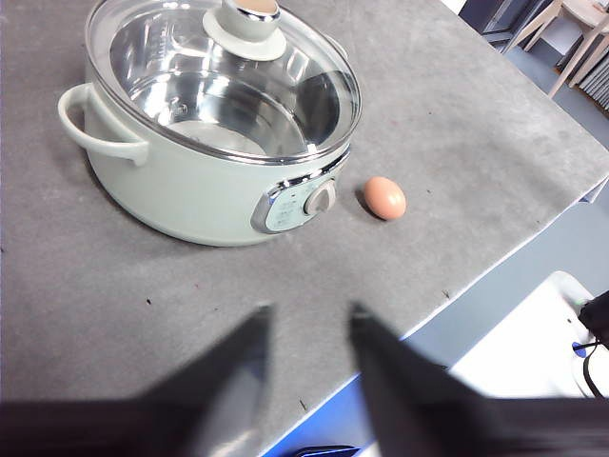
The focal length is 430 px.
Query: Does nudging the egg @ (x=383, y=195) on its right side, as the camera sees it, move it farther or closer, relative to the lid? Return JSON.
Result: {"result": "closer"}
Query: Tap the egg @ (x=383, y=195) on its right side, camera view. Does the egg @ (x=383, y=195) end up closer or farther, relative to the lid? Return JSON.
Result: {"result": "closer"}
